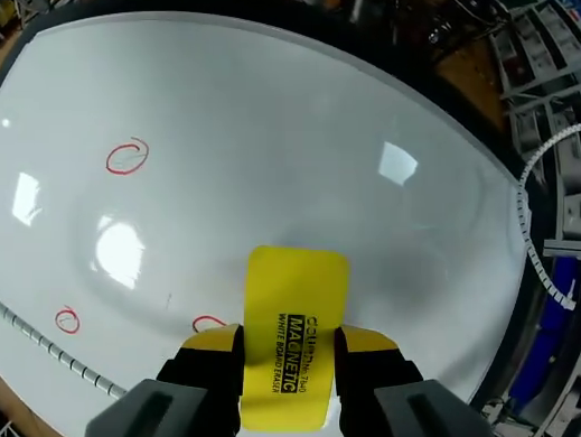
The nearer to the camera, of pixel <261, 420> and pixel <172, 318>, is pixel <261, 420>.
The distance between the lens and pixel <418, 281> is 18.0 centimetres.
Pixel <418, 281> and pixel <103, 195> sit about 26.8 centimetres from each other.
The image puts pixel <103, 195> at a depth of 13.8 centimetres.
Measured from the camera, pixel <260, 85> is 16.1 centimetres away.
Relative to the camera, pixel <373, 257> sits at a depth of 17.2 centimetres.
From the viewpoint of this photo, pixel <303, 193> is 16.4 centimetres away.
